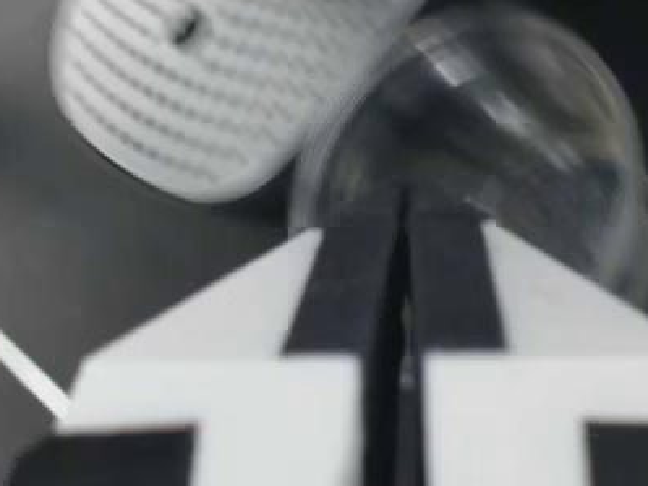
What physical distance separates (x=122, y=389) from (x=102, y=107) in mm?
334

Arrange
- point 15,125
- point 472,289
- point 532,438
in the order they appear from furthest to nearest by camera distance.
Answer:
1. point 15,125
2. point 472,289
3. point 532,438

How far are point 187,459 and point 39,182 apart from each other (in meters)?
0.408

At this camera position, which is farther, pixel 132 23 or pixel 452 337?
pixel 132 23

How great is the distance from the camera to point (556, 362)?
6.9 cm

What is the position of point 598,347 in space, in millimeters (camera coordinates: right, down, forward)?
(19, 7, 71)

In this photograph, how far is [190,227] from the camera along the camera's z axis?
0.389 meters

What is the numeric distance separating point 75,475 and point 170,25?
33.3 cm

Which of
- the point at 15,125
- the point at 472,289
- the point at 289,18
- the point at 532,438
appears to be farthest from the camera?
the point at 15,125

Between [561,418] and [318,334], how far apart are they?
0.066 ft

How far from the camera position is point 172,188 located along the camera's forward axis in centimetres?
35.9

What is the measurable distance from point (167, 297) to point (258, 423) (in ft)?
1.072

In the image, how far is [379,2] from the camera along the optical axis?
1.053ft

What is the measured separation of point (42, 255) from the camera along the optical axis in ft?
1.441

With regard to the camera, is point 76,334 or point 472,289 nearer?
point 472,289

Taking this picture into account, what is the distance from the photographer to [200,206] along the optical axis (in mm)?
388

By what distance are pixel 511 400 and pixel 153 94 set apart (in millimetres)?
325

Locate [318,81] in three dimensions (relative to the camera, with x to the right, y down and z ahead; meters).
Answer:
(-0.002, -0.052, 0.329)

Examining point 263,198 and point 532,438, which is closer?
point 532,438

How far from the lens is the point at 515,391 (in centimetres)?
6.6

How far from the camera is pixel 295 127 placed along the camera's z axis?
33.1 cm

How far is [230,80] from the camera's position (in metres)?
0.353

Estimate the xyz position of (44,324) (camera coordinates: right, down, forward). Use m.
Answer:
(-0.113, 0.033, 0.428)
